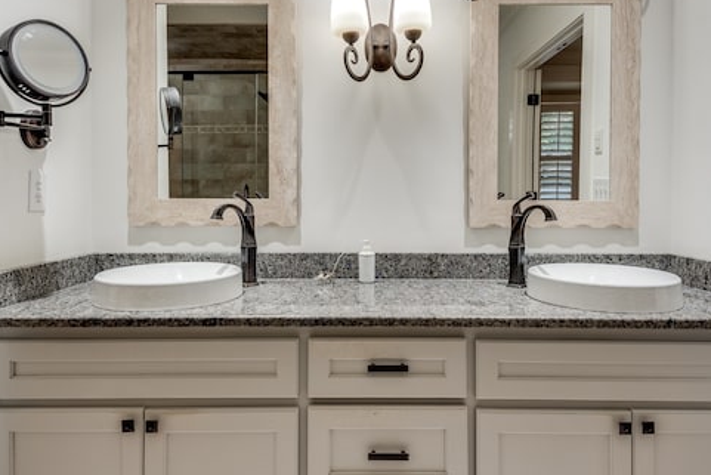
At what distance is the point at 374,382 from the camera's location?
45.9 inches

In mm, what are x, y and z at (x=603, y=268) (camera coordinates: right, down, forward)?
(824, 103, 1524)

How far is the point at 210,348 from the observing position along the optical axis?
1.20 metres

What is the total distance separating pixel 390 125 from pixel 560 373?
3.14 ft

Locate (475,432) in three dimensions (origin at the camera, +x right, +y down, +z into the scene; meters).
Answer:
(0.29, 0.47, 1.15)

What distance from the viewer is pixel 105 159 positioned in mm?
1728

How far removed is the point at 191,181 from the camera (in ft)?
5.57

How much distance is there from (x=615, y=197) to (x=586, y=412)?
0.79 m

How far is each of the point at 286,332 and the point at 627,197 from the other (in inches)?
47.9

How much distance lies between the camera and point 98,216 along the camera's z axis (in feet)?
5.70

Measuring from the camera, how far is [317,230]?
5.52ft

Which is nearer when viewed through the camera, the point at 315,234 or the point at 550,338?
the point at 550,338

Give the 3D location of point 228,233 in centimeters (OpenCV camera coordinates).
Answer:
(-43, -2, 171)

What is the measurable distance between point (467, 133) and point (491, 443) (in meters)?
0.97

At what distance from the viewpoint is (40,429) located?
4.03 feet

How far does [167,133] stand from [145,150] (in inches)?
3.8

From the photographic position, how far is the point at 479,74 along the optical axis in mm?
1579

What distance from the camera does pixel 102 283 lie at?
50.9 inches

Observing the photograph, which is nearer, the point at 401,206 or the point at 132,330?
the point at 132,330

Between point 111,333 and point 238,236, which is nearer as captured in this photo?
point 111,333

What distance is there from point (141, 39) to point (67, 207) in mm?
610
